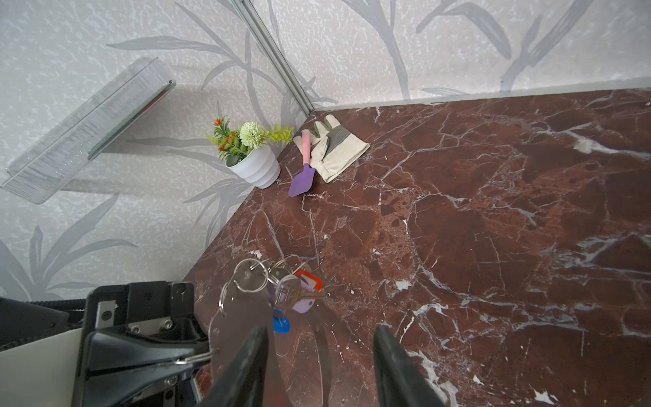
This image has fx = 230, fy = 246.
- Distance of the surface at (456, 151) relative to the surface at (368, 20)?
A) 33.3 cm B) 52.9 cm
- A) 33.3 cm
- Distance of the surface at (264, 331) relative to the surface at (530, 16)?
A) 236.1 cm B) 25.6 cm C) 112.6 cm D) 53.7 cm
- D) 53.7 cm
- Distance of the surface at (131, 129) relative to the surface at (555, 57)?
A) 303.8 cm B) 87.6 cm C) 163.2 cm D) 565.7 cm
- B) 87.6 cm
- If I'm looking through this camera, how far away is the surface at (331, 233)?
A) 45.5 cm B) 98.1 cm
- A) 45.5 cm
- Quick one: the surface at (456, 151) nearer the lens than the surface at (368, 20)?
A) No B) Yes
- B) Yes
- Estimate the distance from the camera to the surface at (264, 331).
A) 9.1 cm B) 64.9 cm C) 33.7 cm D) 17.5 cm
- A) 9.1 cm
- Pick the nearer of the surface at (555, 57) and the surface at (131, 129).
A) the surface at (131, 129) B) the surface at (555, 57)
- B) the surface at (555, 57)
